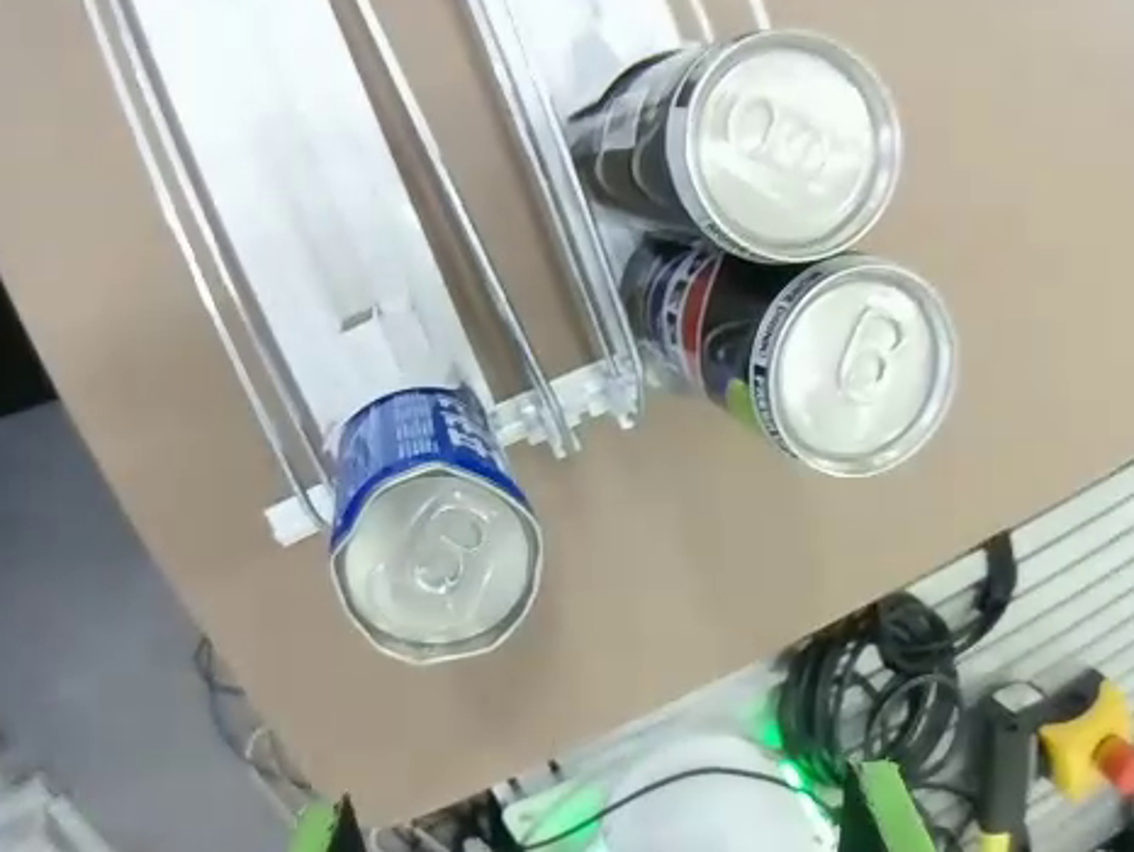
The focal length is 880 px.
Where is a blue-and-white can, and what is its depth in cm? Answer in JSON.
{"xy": [436, 539], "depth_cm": 20.8}
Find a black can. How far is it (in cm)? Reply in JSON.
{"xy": [750, 144], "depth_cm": 18.2}
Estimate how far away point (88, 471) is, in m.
1.181
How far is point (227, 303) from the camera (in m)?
0.305
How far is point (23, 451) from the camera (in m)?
1.147
